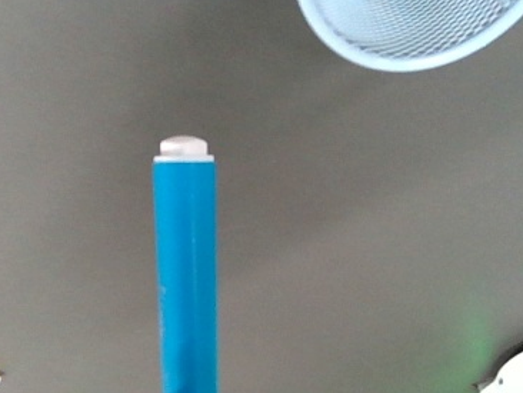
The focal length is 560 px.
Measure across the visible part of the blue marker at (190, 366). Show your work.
Physical span ≈ 1.4 cm
Endpoints: (161, 367), (215, 366)
Span in pixels = √((215 - 161)² + (367 - 366)²) = 54 px
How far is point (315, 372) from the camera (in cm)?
60.5
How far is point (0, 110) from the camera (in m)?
0.350
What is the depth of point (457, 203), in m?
0.401
